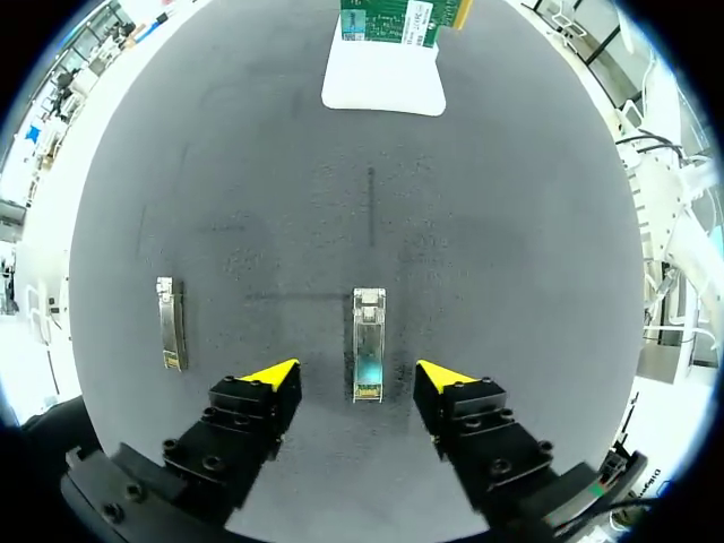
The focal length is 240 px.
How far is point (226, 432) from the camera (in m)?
0.060
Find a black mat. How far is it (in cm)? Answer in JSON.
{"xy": [373, 204], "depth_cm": 11.9}
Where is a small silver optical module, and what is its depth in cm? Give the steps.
Location: (370, 345)
Opposite edges: (353, 345), (384, 345)
Size in the image = 384 − 353 = 31 px
Real size ≈ 1.5 cm
Depth = focal length × real size / size in the image = 240 × 1.5 / 31 = 11.6 cm
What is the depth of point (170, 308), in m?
0.104
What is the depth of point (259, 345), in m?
0.112
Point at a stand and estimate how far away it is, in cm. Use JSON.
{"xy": [384, 83], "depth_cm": 12.0}
